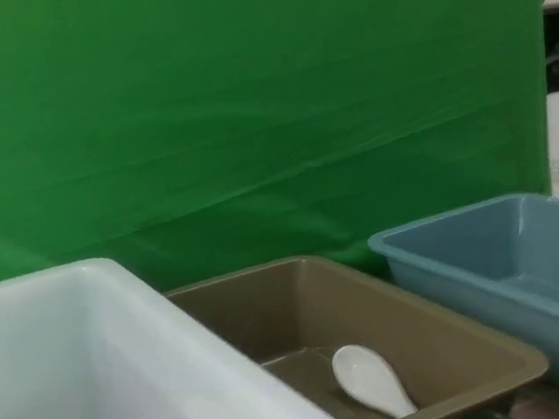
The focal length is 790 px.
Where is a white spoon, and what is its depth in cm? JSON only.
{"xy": [369, 381], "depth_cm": 66.3}
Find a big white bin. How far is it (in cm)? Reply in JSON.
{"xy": [54, 350], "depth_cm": 63.1}
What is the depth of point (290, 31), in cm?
69.3
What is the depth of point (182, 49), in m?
0.652
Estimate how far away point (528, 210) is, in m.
0.847
